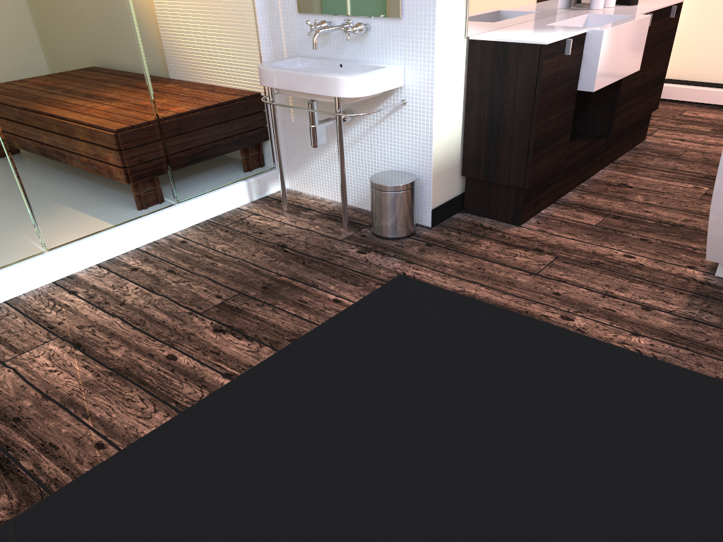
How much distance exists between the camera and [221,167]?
10.8 feet

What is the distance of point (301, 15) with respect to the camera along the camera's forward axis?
3029 mm

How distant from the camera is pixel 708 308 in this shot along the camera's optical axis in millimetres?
2369

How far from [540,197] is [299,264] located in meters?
1.28

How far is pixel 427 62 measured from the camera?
270cm

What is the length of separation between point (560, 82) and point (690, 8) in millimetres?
3026

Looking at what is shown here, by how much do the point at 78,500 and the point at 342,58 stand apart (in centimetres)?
270

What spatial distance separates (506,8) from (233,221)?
66.7 inches

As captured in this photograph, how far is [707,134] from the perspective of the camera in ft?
14.1

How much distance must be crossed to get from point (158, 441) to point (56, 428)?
4.64 ft

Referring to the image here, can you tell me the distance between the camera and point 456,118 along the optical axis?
9.70 ft

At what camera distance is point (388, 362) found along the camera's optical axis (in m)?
0.82

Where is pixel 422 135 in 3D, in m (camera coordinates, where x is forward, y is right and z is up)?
(2.88, 0.28, 0.74)

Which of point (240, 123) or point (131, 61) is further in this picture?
point (240, 123)

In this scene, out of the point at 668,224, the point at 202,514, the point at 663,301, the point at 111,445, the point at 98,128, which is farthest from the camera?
the point at 668,224

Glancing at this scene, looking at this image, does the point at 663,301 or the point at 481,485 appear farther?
the point at 663,301

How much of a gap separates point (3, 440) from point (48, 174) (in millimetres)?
1200

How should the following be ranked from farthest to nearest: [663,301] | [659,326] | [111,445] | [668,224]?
[668,224] → [663,301] → [659,326] → [111,445]

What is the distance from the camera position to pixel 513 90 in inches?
109

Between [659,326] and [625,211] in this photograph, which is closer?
[659,326]

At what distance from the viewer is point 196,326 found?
2.39 metres

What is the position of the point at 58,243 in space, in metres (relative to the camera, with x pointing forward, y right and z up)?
(2.73, -1.32, 0.23)

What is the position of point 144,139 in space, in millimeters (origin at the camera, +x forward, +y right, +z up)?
(2889, -1003, 724)
